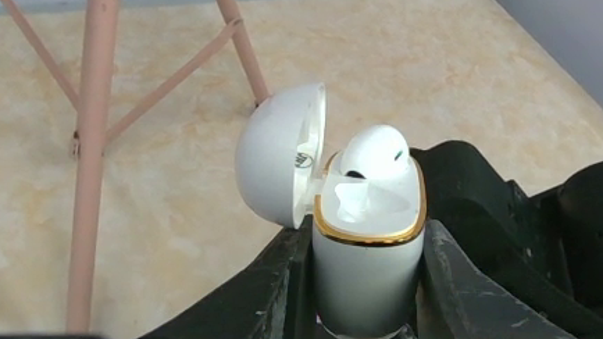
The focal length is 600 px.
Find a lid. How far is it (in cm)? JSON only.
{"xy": [278, 150], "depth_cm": 11.7}
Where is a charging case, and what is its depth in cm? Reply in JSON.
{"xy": [368, 213], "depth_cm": 11.5}
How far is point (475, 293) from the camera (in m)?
0.096
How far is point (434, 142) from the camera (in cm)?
67.2
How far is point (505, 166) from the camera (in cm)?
69.3
